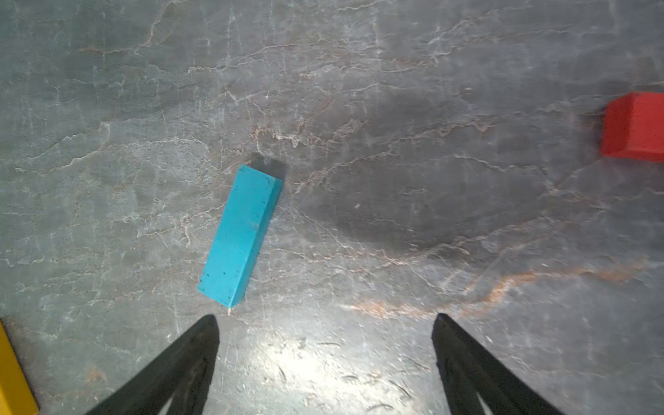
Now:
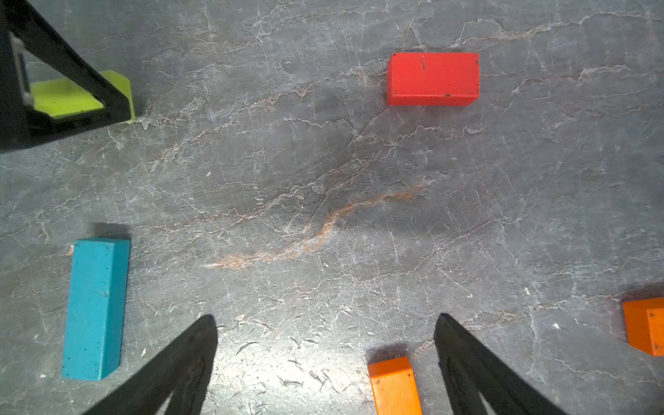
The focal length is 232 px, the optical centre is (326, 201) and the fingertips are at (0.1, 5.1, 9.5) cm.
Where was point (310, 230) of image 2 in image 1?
[473, 293]
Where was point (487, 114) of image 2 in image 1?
out of view
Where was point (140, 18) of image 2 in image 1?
[302, 28]
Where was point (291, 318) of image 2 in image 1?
[436, 391]
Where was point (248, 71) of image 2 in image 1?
[417, 95]
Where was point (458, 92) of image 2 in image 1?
out of view
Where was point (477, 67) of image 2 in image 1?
out of view
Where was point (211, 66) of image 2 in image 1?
[374, 86]
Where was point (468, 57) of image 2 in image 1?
out of view
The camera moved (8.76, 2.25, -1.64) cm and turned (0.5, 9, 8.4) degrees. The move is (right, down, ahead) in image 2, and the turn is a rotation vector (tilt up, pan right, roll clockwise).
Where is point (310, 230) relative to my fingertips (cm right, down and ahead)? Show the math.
Match in image 1: (473, 293)
Lens distortion: small
With the camera's turn undone = (473, 293) rotated by (-0.5, -9, -8.4) degrees = (437, 269)
Parallax in x = 437 - 310 = 127 px
Pixels from centre = 437 - 326 = 111 px
Depth = (focal length · move right - pixels from centre · move ahead) / parallax = (232 · 8.76 - 111 · (-1.64)) / 127 = (2032.32 - (-182.04)) / 127 = 2214.36 / 127 = 17.4 cm
Right of the camera ≈ -1.2 cm
Down from the camera ≈ 2.0 cm
From the fingertips = (right, down, depth) - fingertips = (-1.2, 2.0, 17.4) - (0.1, 5.1, 9.5) = (-1.3, -3.1, 7.9) cm
Between the fingers? no
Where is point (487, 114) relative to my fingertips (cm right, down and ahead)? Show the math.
Match in image 1: out of view, so can't triangulate
Depth by eye ≈ 17.5 cm
Right of the camera ≈ 12.2 cm
Down from the camera ≈ -6.1 cm
From the fingertips = (right, down, depth) - fingertips = (12.2, -6.1, 17.5) - (0.1, 5.1, 9.5) = (12.1, -11.2, 8.0) cm
Between the fingers? no
